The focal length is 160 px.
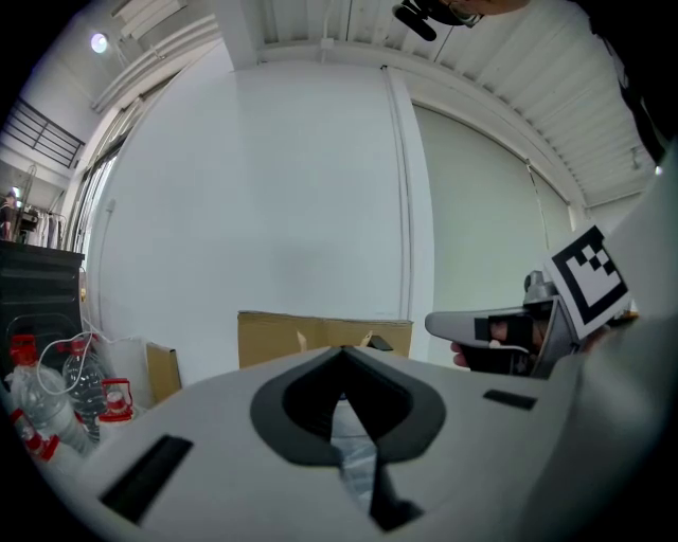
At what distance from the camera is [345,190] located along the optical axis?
57.3 cm

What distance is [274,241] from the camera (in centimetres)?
53.6

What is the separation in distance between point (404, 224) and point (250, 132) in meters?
0.822

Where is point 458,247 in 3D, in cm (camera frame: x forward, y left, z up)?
(73.1, -62.3, 12.4)

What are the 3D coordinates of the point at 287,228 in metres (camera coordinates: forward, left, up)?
(0.543, 0.189, 0.152)

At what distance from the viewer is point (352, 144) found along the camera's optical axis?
1.948ft

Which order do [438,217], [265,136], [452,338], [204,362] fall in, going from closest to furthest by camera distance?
[452,338]
[204,362]
[265,136]
[438,217]

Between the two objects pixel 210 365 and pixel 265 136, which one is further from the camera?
pixel 265 136

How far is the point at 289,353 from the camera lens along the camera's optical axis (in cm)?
48.4

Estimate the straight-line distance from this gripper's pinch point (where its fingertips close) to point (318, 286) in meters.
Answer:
0.435

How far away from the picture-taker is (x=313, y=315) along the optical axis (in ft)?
1.728

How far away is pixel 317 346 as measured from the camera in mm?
487

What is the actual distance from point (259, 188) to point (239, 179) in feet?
0.359

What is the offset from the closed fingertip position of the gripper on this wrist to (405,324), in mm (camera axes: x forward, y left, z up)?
(401, -214, -133)

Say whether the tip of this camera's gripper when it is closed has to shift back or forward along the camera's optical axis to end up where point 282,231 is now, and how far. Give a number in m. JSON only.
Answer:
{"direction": "forward", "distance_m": 0.431}

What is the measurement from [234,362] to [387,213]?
816 millimetres

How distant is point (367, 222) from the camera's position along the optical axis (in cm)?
57.0

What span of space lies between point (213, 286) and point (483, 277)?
4.330ft

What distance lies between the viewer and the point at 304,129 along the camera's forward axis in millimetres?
578

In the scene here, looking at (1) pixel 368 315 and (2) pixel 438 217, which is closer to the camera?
(1) pixel 368 315

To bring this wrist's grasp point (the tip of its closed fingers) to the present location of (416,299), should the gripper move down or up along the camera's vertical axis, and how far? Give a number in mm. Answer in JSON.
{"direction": "down", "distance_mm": 49}

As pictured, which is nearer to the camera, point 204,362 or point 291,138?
point 204,362

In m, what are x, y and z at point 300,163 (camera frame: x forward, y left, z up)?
(0.565, 0.163, 0.434)

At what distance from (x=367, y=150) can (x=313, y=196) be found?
0.332 m

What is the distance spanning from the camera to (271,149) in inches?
21.94

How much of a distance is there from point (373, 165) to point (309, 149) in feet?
0.909

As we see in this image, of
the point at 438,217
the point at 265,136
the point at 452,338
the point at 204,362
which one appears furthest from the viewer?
the point at 438,217
